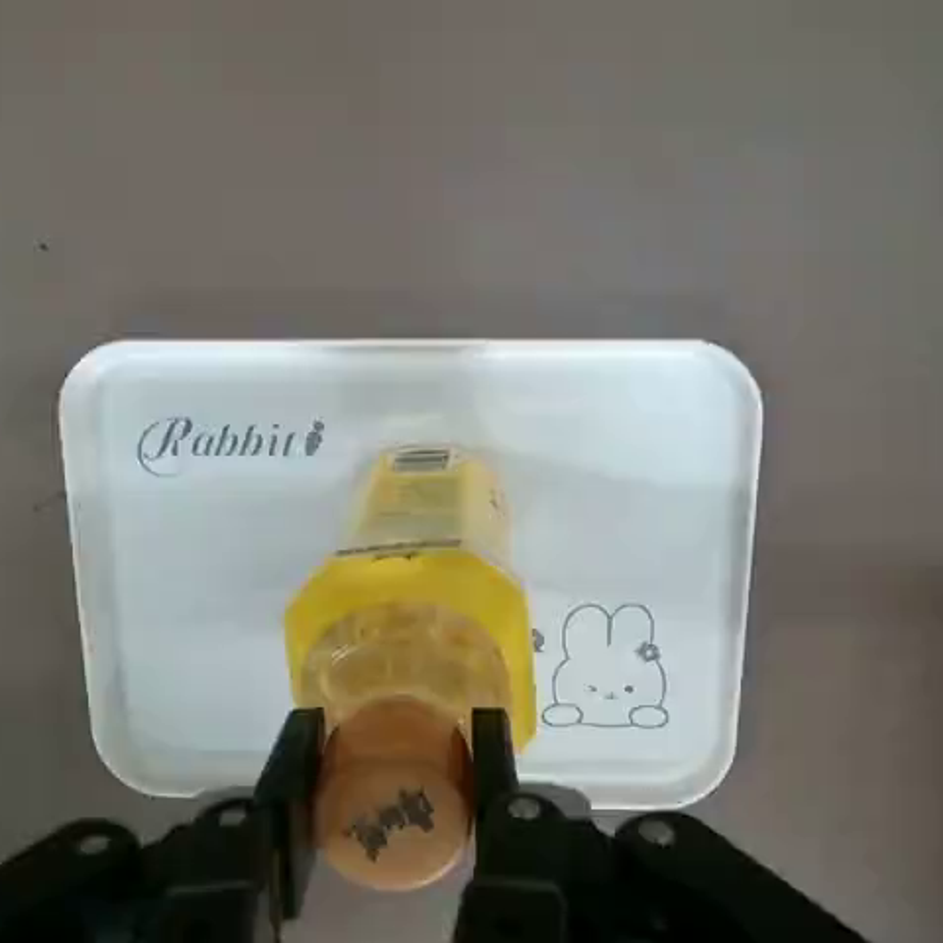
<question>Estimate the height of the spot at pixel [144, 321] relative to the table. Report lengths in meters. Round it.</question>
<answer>About 0.00 metres</answer>
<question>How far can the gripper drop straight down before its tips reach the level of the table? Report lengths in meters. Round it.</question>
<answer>About 0.19 metres</answer>
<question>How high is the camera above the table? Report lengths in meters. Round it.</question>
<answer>About 0.34 metres</answer>
